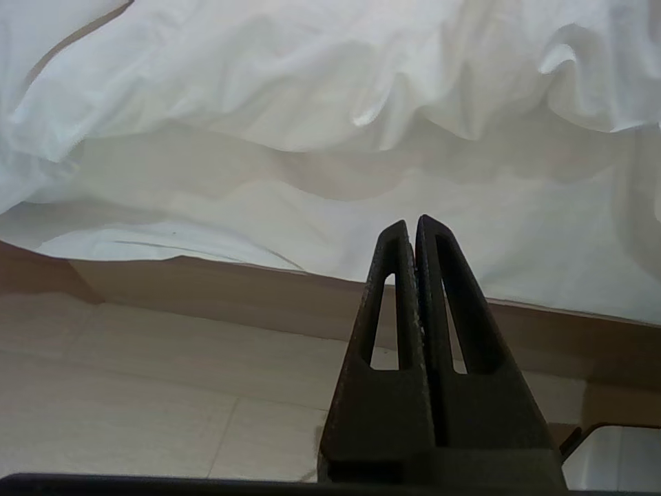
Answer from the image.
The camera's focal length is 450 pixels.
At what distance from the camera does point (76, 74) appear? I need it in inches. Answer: 14 in
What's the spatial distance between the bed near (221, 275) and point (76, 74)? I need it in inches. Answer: 14 in
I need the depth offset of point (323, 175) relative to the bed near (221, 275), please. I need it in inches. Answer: -9 in
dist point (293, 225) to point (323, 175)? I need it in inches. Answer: 3 in
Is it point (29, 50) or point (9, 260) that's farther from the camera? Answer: point (9, 260)
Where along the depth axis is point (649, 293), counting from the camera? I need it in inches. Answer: 16 in
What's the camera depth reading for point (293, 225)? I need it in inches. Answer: 19 in
